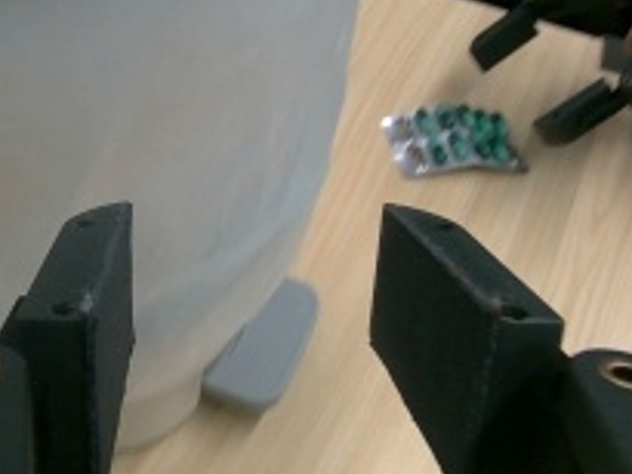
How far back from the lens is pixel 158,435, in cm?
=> About 29.5 cm.
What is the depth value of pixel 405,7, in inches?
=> About 21.7 in.
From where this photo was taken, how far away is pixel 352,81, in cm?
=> About 49.2 cm.
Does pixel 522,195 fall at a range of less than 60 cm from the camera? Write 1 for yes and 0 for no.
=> 1
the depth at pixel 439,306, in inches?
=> About 3.5 in.
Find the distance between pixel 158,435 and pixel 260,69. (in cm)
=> About 19.8 cm.
